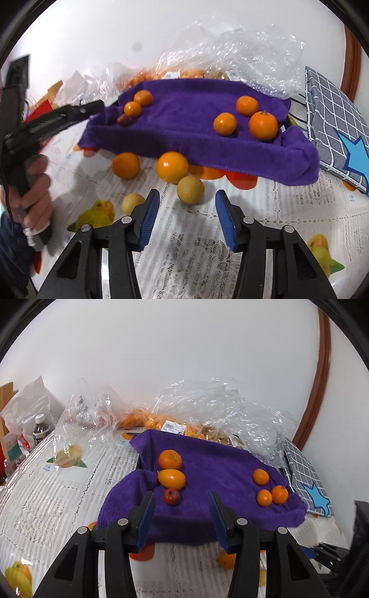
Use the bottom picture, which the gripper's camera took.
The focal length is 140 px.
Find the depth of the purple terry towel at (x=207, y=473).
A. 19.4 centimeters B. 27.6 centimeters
B. 27.6 centimeters
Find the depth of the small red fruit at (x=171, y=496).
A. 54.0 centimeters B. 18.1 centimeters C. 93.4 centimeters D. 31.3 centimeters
B. 18.1 centimeters
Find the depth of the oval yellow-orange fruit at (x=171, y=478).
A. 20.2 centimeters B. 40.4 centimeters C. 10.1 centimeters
A. 20.2 centimeters
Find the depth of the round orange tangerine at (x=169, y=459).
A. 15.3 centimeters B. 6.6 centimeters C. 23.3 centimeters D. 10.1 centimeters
C. 23.3 centimeters
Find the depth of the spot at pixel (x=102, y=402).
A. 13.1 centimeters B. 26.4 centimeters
B. 26.4 centimeters
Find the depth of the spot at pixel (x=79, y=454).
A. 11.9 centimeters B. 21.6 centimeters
B. 21.6 centimeters
